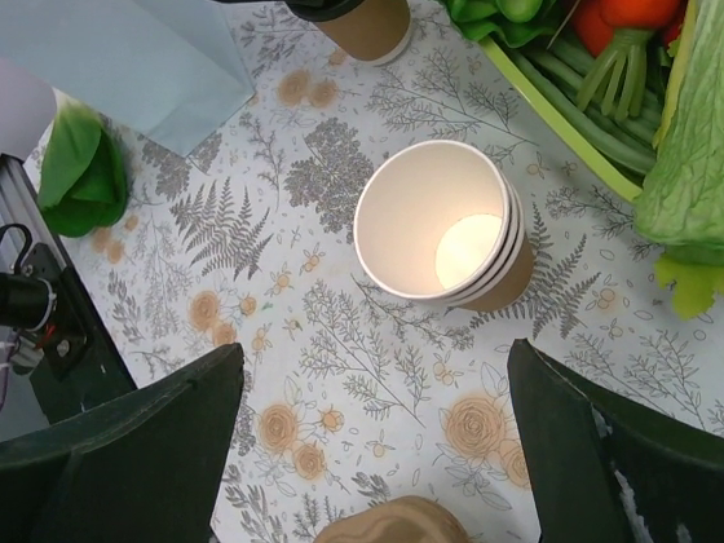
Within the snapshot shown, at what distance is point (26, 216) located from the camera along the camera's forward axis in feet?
2.397

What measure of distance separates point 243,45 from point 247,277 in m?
0.269

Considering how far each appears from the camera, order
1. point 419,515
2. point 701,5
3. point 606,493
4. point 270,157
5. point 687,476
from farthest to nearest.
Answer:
point 270,157 > point 419,515 > point 701,5 > point 606,493 > point 687,476

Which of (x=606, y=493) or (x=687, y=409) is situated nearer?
(x=606, y=493)

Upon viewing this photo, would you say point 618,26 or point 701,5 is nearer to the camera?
point 701,5

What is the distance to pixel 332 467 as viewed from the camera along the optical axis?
39.0cm

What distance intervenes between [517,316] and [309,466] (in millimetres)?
202

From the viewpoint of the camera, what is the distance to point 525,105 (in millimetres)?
381

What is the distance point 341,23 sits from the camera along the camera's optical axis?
0.391m

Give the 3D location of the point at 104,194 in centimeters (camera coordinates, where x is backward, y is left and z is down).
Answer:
(-58.6, 29.2, -8.7)

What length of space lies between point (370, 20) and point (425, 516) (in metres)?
0.355

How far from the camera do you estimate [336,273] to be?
1.421ft

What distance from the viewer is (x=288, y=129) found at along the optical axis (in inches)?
19.81

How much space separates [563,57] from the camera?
34.6cm

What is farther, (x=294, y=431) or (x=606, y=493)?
(x=294, y=431)

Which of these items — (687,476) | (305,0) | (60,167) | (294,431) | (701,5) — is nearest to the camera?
(687,476)

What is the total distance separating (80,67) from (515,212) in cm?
40.4

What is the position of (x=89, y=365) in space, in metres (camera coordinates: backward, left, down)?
(-0.577, 0.307, 0.106)

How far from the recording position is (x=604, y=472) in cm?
8.4

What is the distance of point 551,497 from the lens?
11.0 cm

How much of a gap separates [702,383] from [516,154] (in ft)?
0.643

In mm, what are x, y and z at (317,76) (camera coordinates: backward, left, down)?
(-501, 43, -189)

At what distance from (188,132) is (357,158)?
21.0 centimetres
